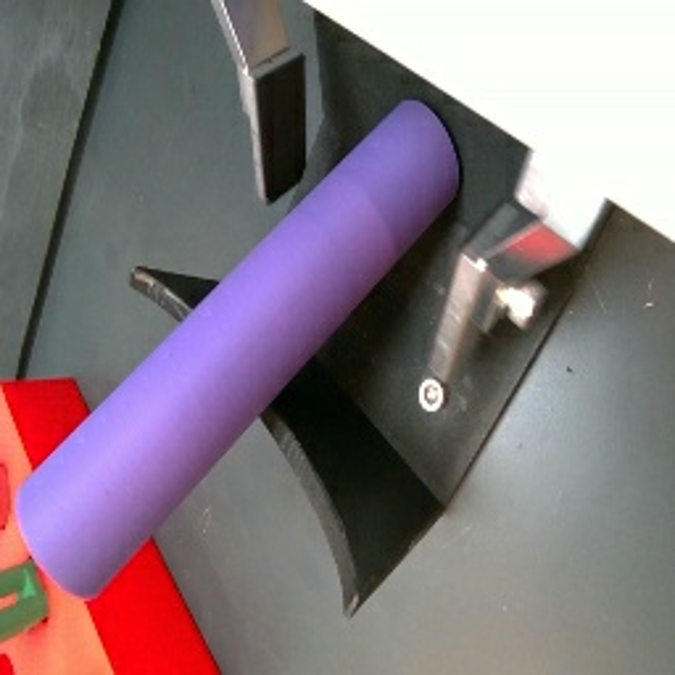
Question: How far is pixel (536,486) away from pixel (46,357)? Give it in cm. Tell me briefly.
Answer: About 37.9 centimetres.

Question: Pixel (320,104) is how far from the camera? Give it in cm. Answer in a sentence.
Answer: I'd say 20.2 centimetres.

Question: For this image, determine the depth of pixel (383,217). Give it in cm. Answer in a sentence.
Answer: It's roughly 13.0 centimetres from the lens.

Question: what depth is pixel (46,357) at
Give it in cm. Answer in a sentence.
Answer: I'd estimate 35.2 centimetres.

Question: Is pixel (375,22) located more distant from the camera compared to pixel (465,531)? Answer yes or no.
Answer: no

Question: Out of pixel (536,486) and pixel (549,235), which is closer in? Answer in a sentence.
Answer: Pixel (549,235) is closer.

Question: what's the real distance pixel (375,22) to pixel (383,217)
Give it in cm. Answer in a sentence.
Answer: That's roughly 5.3 centimetres.

